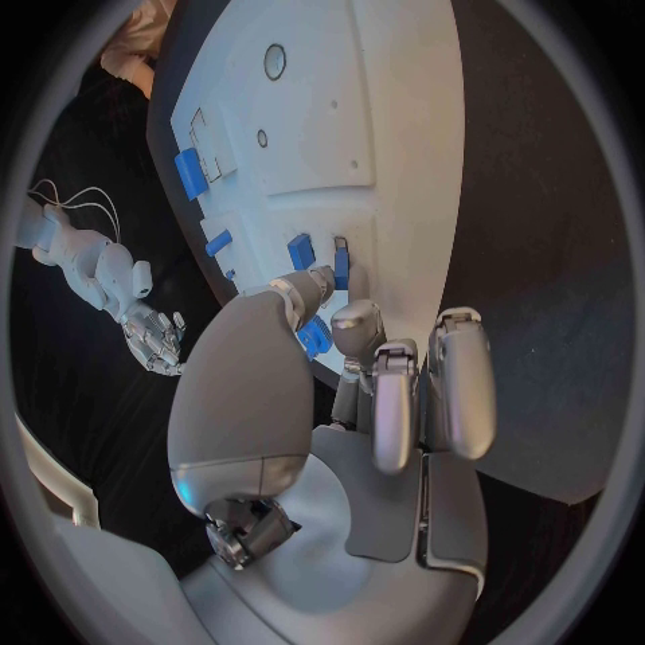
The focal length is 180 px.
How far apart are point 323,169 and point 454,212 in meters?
0.085

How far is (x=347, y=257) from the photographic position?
13.5 cm

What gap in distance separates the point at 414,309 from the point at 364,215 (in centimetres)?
7.2

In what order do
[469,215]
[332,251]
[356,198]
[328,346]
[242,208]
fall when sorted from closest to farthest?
[469,215]
[356,198]
[332,251]
[242,208]
[328,346]

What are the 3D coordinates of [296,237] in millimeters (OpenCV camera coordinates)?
(-25, -59, 150)

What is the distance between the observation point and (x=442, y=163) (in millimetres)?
71

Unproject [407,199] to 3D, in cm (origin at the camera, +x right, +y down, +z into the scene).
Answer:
(5.0, -6.0, 9.4)

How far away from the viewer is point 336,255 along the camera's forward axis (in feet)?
0.446

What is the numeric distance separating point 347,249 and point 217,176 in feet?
0.509

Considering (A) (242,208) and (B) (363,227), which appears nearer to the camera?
(B) (363,227)

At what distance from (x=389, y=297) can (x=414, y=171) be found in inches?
3.29

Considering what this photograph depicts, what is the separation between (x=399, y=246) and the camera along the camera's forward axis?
0.116 m

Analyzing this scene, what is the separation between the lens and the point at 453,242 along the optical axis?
94 mm

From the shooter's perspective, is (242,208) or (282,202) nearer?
(282,202)

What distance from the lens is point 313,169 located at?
11.0 cm

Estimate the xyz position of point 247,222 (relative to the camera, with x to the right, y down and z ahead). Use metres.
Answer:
(-0.094, -0.099, 0.201)

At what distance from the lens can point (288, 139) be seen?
10.5 centimetres

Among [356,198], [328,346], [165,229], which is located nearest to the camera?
[356,198]

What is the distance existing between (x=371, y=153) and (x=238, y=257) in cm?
22.7

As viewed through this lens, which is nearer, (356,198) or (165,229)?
(356,198)

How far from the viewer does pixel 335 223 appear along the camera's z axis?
130mm

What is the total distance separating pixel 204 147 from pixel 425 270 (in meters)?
0.245

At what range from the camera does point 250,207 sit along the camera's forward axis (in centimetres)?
18.2
